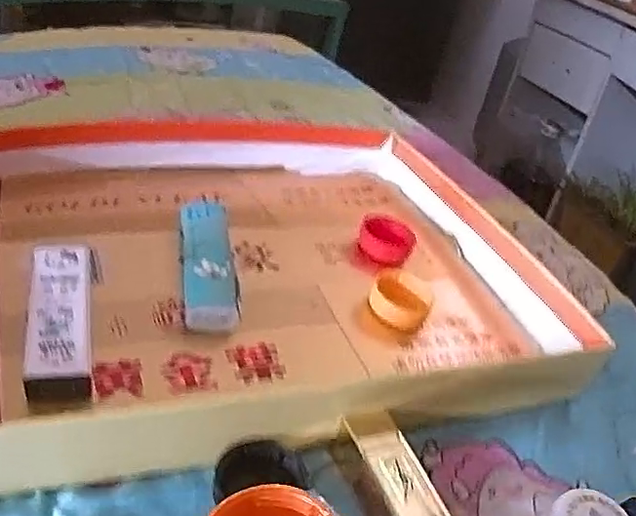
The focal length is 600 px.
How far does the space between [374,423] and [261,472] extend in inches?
1.77

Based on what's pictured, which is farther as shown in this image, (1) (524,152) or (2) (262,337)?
(1) (524,152)

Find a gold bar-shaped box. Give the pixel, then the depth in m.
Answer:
(405,496), 0.178 m

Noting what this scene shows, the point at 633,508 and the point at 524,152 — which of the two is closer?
the point at 633,508

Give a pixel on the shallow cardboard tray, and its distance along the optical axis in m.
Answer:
(112,453), 0.166 m

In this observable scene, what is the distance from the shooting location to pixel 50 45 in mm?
622

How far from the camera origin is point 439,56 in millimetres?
2513

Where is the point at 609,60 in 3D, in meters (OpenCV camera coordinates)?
(0.726, -0.530, 1.344)

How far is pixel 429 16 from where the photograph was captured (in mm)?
2385

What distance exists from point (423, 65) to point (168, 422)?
2.570 m

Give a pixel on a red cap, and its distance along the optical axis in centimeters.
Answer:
[385, 240], 33.3 centimeters

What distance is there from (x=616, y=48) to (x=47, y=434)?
1540 mm

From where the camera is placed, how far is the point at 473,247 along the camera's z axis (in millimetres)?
349

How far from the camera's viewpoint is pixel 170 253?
27.9 centimetres

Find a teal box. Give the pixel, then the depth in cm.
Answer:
(207,267), 25.7 cm

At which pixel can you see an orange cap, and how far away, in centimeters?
(402, 301), 29.1 centimeters

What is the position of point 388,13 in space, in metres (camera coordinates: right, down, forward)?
(0.293, -1.010, 2.307)

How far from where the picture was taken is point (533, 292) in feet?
1.003

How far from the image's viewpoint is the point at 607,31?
52.18 inches

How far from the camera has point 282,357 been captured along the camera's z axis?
24.2 cm

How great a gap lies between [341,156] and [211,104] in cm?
14.9

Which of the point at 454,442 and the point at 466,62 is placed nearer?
the point at 454,442

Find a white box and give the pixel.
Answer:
[60,321]
